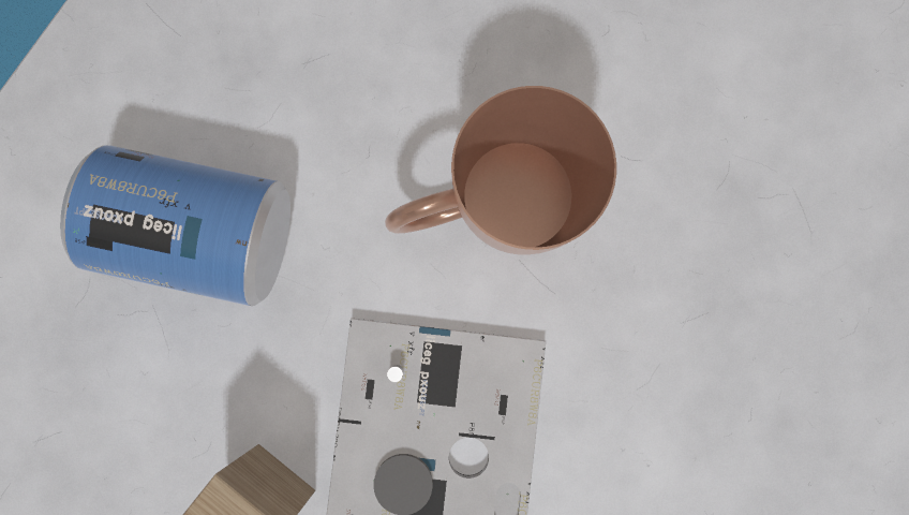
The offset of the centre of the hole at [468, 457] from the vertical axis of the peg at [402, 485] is 4 centimetres.
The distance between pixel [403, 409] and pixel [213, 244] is 15 centimetres.
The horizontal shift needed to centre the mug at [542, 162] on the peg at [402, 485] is 19 centimetres.
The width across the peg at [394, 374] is 1 centimetre.
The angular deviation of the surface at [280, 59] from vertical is 90 degrees.
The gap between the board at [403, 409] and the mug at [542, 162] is 5 centimetres.
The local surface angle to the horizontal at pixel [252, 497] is 89 degrees.
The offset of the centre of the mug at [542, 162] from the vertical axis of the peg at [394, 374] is 13 centimetres.
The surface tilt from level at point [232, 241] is 6 degrees.
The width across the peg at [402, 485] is 4 centimetres.
